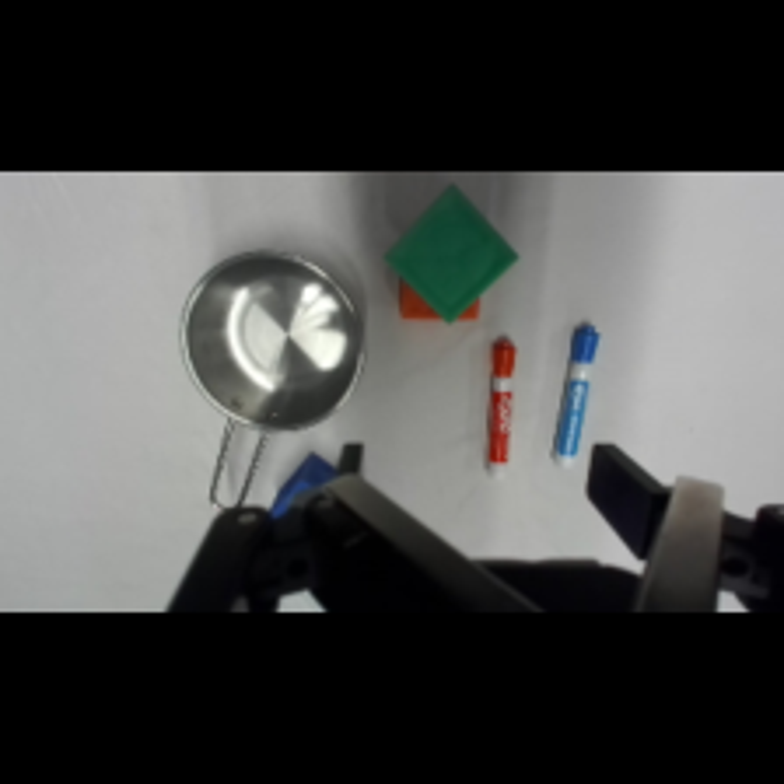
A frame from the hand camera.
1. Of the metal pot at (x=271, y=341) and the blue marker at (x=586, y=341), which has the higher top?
The metal pot.
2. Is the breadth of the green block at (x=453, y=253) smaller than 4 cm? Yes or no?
No.
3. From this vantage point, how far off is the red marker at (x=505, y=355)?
Around 35.2 cm.
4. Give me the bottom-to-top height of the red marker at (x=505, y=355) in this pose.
Around 1.6 cm.
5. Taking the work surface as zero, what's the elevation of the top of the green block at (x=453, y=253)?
Around 10.3 cm.
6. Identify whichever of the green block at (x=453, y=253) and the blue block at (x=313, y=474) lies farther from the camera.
The blue block.
